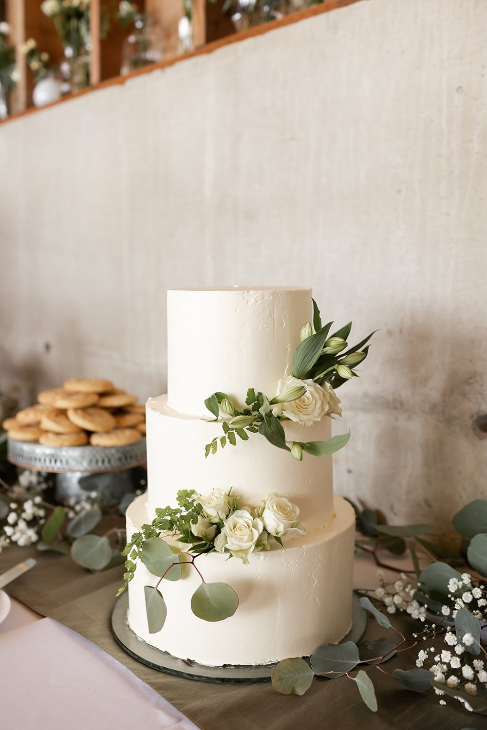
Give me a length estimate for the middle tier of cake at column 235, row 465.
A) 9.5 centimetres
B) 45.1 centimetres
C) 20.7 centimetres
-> C
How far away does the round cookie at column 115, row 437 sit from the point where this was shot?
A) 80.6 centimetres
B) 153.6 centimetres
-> B
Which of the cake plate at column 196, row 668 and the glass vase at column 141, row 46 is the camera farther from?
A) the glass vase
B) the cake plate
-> A
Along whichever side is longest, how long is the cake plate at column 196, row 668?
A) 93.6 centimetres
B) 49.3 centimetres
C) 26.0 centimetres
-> C
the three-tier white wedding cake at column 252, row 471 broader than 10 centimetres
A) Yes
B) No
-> A
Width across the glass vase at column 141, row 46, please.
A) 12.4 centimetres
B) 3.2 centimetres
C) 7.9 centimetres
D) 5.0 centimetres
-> C
